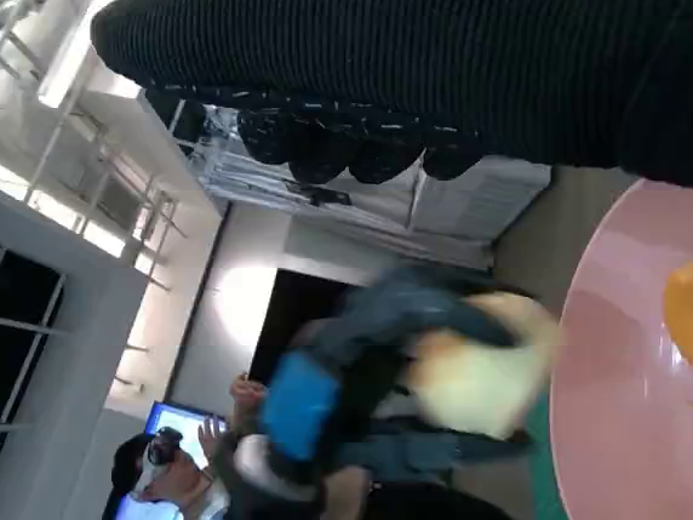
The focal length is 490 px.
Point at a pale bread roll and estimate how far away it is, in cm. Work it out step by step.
Location: (474, 387)
Edge pixels: (419, 343), (544, 379)
Apparent span = √((544 - 419)² + (379 - 343)²) = 130 px
Actual span ≈ 4.7 cm
Depth = focal length · actual span / apparent span = 490 · 4.7 / 130 = 17.7 cm
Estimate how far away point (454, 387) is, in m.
0.184
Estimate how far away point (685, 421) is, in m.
0.257
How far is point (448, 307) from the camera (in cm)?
17.9
